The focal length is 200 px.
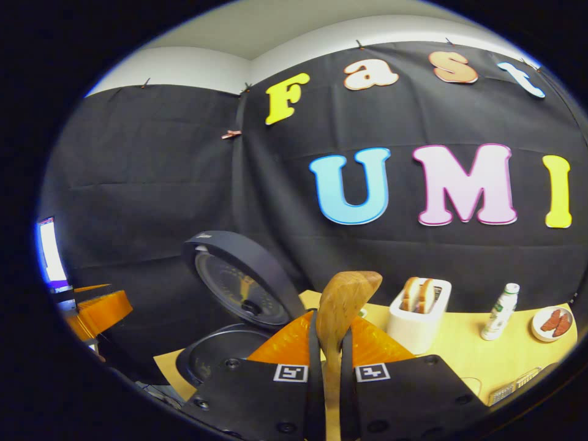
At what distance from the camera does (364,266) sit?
70.8 centimetres

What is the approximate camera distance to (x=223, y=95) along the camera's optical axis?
3.300 feet

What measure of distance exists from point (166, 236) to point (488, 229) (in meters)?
1.297

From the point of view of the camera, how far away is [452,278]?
1.615 ft

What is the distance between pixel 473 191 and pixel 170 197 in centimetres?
124.0

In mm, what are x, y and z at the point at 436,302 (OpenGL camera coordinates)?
(324, -221, -334)

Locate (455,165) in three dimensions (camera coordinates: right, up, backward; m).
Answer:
(0.517, 0.217, -0.462)

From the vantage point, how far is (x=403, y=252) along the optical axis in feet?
1.998

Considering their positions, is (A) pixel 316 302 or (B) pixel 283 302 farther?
(A) pixel 316 302

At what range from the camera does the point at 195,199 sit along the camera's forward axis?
0.919 meters

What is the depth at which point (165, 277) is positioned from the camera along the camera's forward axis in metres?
0.770

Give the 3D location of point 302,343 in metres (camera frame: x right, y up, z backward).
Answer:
(0.001, -0.073, -0.085)

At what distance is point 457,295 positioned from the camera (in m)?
0.476

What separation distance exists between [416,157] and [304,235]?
55.9 centimetres

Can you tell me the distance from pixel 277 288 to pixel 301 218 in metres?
0.618

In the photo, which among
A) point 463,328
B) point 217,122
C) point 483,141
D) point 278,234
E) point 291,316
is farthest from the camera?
point 217,122

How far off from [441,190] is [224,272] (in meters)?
0.667

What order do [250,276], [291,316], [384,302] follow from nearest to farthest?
[250,276], [291,316], [384,302]

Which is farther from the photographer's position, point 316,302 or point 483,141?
point 316,302

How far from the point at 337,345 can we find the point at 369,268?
0.677 metres

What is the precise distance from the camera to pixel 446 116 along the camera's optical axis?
44.6 centimetres

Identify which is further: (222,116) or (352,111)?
(222,116)

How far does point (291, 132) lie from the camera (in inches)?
34.50
